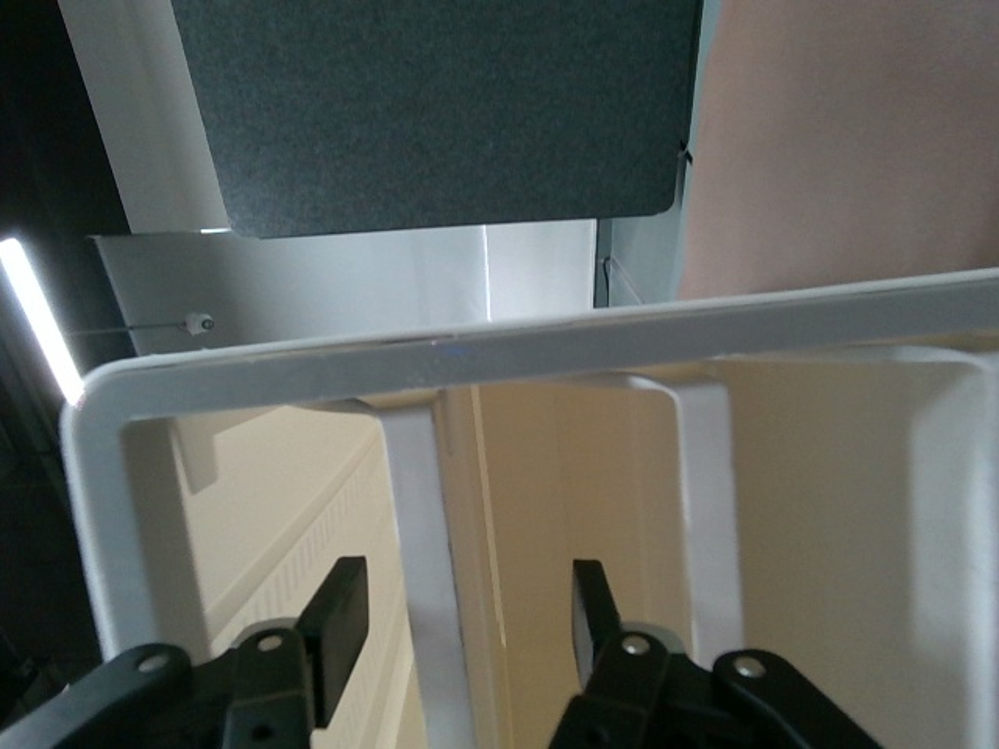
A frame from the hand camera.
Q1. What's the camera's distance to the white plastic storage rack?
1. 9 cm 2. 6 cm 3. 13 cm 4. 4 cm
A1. 3.

